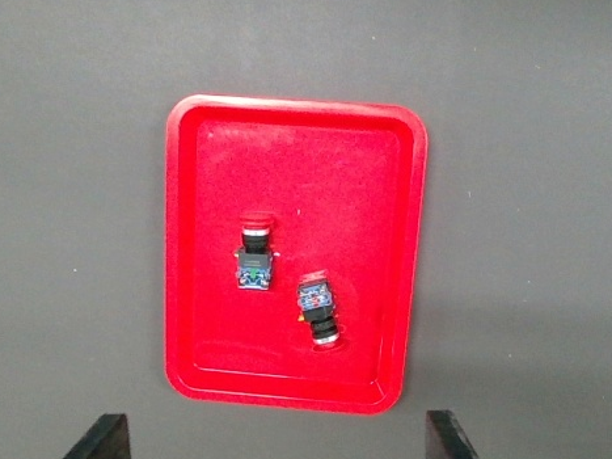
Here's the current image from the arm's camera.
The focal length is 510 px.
[INFO] distance the surface at (391, 438) to the surface at (375, 29) (millimetres): 455
[INFO] the surface at (252, 359) z distance from camera (millimetres): 588
[INFO] depth reading for the surface at (375, 29) (millimetres): 522
[INFO] the surface at (549, 192) depth estimate (millimetres): 532
[INFO] distance the surface at (71, 274) to the surface at (252, 359) (millimetres): 232
[INFO] depth of the surface at (71, 274) (millimetres): 587
[INFO] camera-to-surface at (543, 76) distance (millimetres): 516
